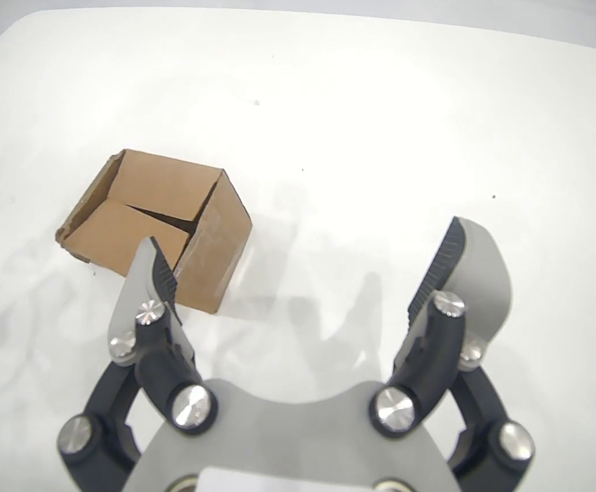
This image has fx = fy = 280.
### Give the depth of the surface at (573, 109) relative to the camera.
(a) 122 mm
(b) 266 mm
(b)

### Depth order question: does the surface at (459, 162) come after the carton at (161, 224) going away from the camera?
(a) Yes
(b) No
(a)

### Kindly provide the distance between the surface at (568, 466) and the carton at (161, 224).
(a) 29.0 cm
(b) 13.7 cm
(a)

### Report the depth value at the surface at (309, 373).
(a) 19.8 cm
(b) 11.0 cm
(a)

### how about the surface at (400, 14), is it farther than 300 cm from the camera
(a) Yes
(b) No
(b)

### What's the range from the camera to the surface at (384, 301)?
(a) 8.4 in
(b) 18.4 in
(a)

